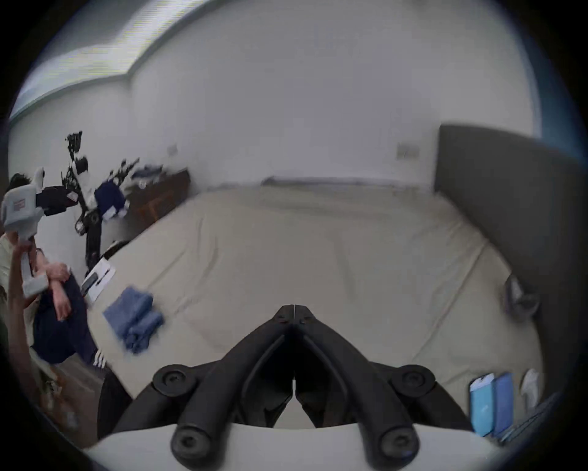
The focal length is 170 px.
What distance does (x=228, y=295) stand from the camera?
1.515 ft

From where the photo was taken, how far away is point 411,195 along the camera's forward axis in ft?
3.05

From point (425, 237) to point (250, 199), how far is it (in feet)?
3.28

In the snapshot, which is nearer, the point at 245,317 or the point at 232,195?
the point at 245,317

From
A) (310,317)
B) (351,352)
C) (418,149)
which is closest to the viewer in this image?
(351,352)

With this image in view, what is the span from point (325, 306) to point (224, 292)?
0.29m

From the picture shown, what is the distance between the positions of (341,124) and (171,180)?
5.180 feet

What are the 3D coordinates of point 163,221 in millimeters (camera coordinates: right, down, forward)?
(-929, -100, 1015)

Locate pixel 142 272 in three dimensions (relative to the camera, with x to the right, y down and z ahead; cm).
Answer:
(-66.4, 15.9, 56.6)

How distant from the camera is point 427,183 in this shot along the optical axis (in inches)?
42.16

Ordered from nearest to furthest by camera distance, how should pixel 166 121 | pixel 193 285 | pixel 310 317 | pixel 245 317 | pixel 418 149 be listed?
pixel 310 317
pixel 245 317
pixel 193 285
pixel 418 149
pixel 166 121

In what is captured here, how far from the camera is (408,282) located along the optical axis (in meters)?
0.42

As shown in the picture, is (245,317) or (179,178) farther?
(179,178)

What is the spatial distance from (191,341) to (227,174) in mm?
1478

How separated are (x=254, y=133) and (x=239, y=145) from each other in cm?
18.4

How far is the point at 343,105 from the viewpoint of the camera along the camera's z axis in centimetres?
95.8

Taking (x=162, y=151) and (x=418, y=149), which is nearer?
(x=418, y=149)

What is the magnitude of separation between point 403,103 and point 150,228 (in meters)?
1.97

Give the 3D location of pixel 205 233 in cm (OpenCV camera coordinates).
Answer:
(-43.9, -1.4, 79.0)

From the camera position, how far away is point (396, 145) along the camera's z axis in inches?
39.69

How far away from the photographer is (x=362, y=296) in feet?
1.36

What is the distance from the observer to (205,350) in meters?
0.31

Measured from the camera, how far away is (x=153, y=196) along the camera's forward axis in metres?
1.19
